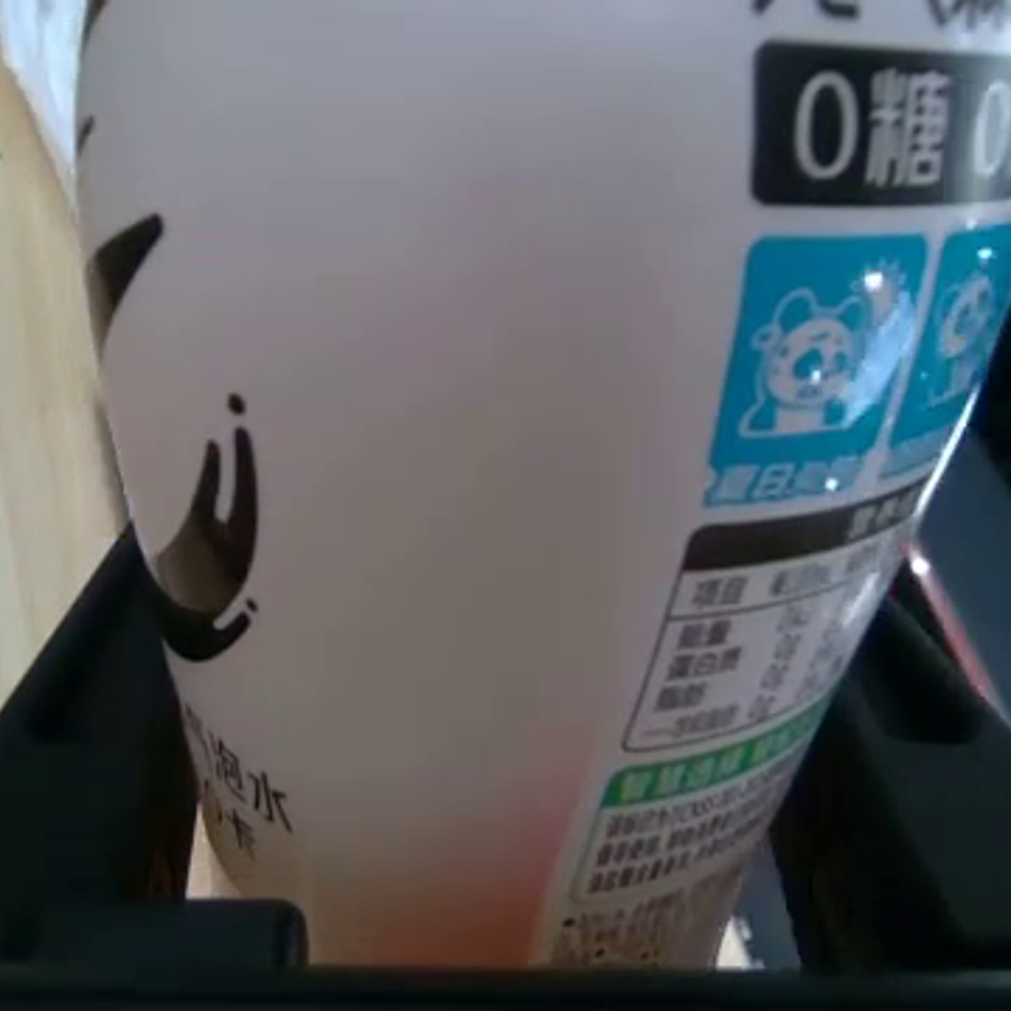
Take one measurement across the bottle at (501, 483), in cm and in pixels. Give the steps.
Actual size ≈ 5.9 cm
Edge pixels: (124, 483), (933, 483)
Size in the image = 933 − 124 = 809 px
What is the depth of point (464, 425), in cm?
5.5
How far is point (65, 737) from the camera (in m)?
0.084
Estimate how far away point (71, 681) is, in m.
0.088
